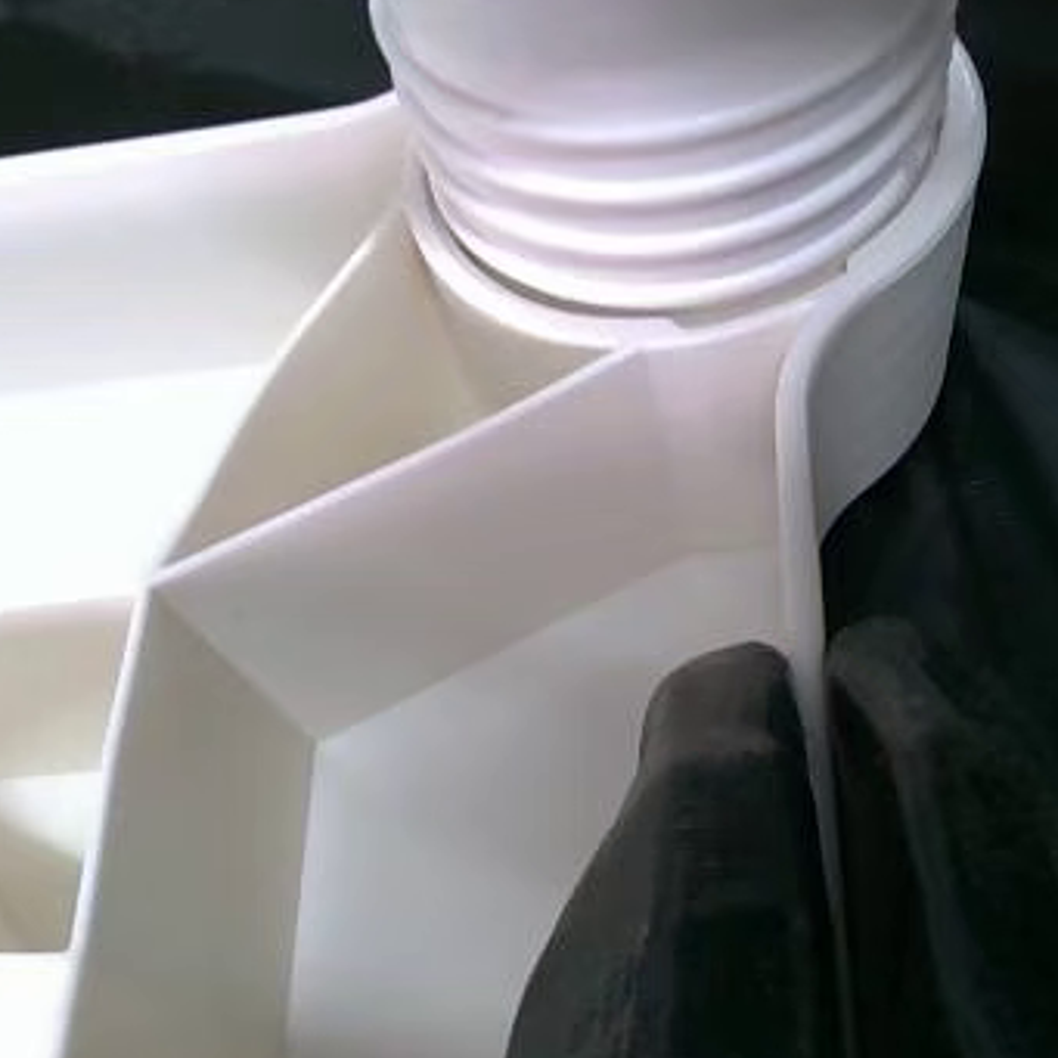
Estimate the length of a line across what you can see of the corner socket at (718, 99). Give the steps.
Real size ≈ 4.9 cm
Endpoints: (425, 183), (950, 33)
Size in pixels = √((950 − 425)² + (183 − 33)²) = 546 px
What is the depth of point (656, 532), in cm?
13.9
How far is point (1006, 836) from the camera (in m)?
0.065
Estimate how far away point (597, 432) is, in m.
0.122
